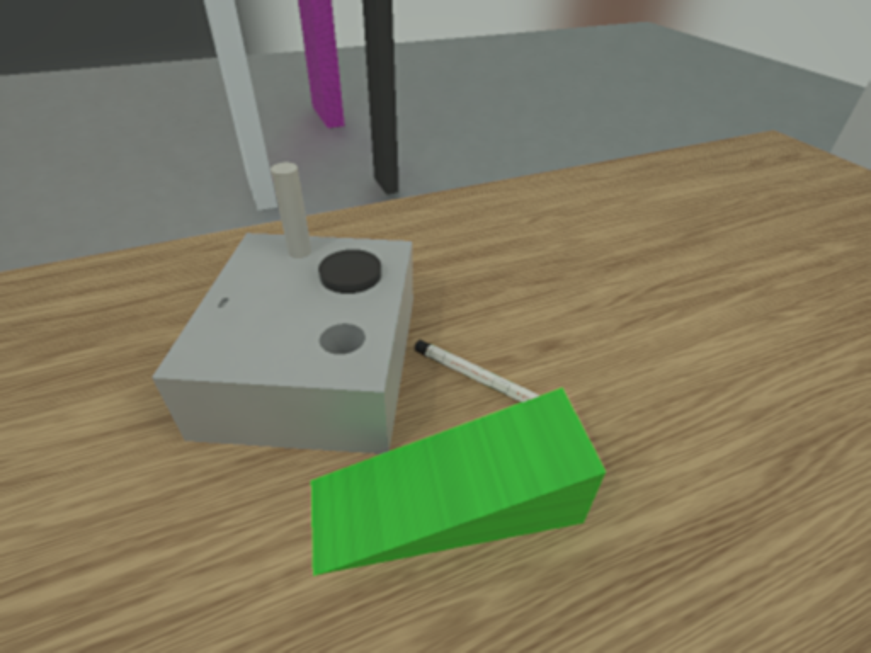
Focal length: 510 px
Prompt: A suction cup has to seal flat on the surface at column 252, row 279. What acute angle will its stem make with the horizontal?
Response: 90 deg

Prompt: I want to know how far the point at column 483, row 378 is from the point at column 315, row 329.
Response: 12.6 centimeters

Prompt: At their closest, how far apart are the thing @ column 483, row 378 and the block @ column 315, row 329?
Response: 0.7 centimeters

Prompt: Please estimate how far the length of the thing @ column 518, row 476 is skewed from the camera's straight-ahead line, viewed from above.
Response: 78 deg

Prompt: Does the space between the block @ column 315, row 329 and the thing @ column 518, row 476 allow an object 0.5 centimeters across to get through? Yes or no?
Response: yes

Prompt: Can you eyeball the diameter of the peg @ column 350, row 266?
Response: 4.6 centimeters

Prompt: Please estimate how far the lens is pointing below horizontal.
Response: 42 deg

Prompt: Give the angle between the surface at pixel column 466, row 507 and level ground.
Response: 19 deg

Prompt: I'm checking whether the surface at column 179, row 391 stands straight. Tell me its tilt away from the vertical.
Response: 0 deg

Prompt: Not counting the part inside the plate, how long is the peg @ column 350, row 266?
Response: 0.8 centimeters

